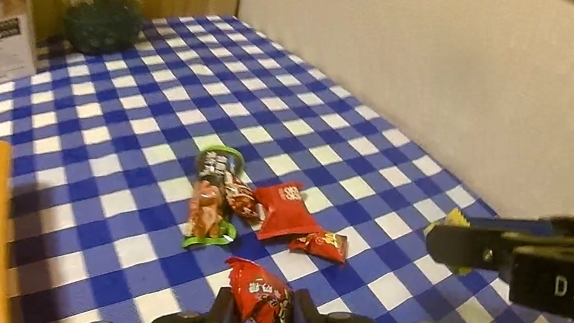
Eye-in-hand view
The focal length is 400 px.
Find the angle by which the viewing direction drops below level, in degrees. 36
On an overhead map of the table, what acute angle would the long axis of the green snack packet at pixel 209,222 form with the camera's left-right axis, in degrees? 87
